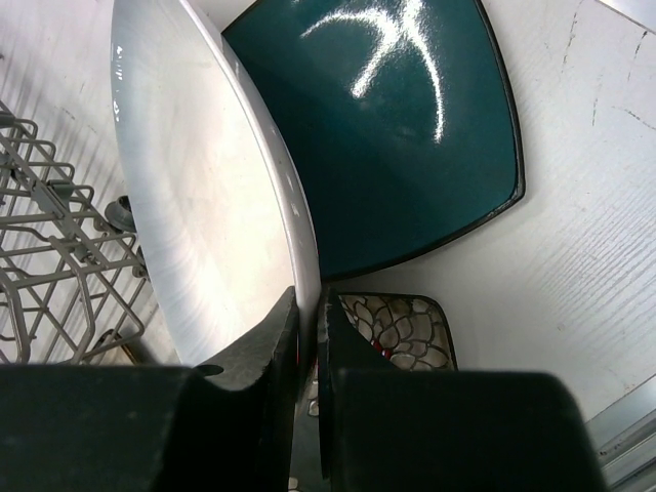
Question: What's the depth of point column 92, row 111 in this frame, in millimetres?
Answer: From the lens, point column 92, row 111 is about 365 mm away.

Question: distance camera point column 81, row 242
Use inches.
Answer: From where the picture was taken, point column 81, row 242 is about 10.9 in away.

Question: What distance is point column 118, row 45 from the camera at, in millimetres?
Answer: From the viewpoint of this photo, point column 118, row 45 is 258 mm away.

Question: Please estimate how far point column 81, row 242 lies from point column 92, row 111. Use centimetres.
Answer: Measured point to point, point column 81, row 242 and point column 92, row 111 are 15.8 cm apart.

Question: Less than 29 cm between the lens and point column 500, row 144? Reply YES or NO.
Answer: YES

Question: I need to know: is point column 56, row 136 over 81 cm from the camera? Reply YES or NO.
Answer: NO

